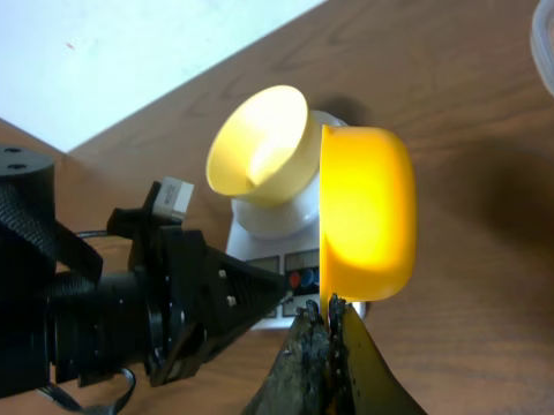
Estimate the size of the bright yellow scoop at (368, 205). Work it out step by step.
Actual span ≈ 5.6 cm
Edge pixels: (368, 128), (368, 300)
Apparent span = 300 − 128 = 172 px
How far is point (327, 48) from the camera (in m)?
0.503
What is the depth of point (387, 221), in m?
0.109
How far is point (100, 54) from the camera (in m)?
0.682
